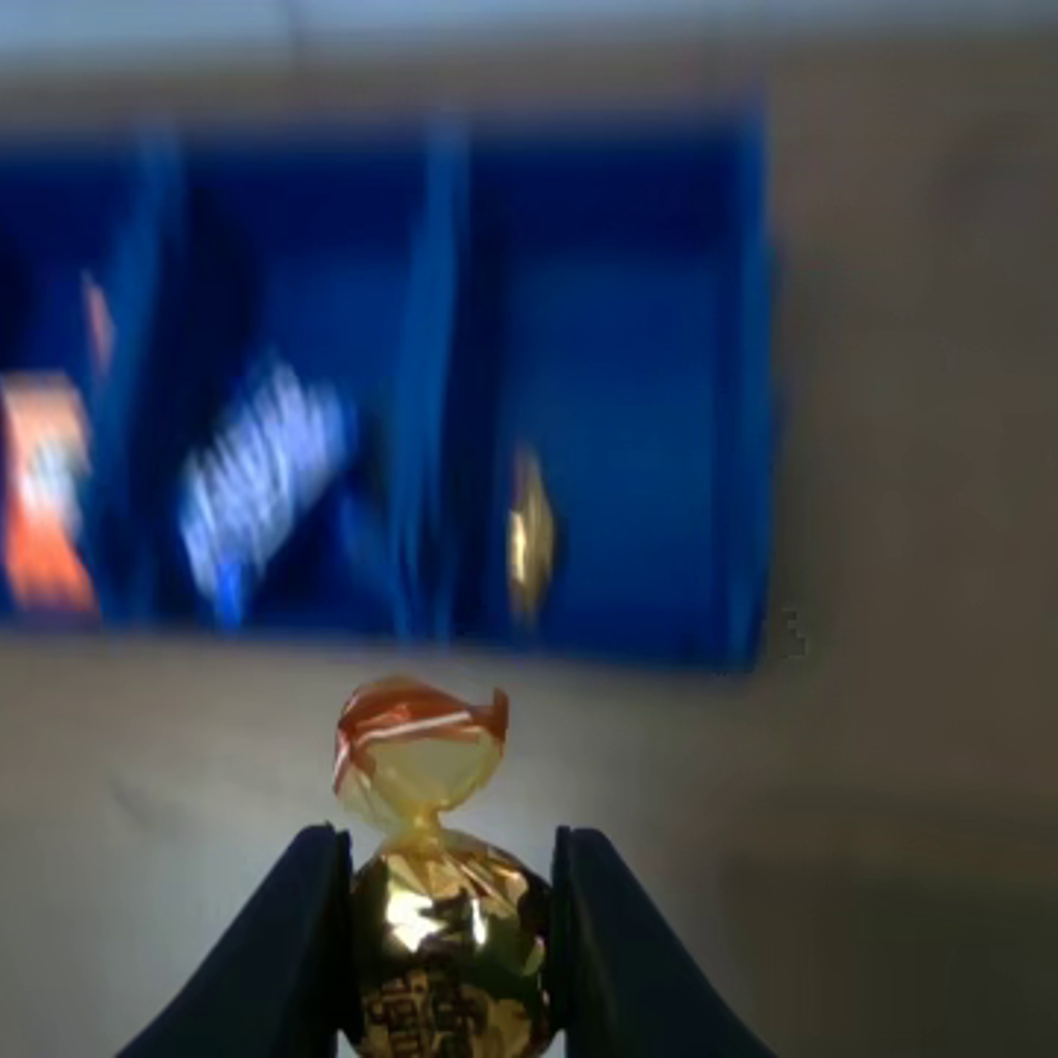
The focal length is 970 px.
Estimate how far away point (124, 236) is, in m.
0.312
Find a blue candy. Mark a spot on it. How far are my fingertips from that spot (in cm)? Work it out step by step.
Where the fingertips would meet: at (473, 834), depth ≈ 9.9 cm
Blue candy: at (257, 468), depth ≈ 29.5 cm
Forward = object depth − fingertip depth = 29.5 − 9.9 = 19.6 cm
Right of the fingertips ≈ -6.6 cm
Down from the fingertips ≈ -5.2 cm
Distance = √(forward² + right² + down²) = √(19.6² + (-6.6)² + (-5.2)²) = 21.3 cm
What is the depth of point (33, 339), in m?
0.388
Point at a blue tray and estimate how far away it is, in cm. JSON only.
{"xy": [265, 615], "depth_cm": 31.2}
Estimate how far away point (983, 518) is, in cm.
32.6
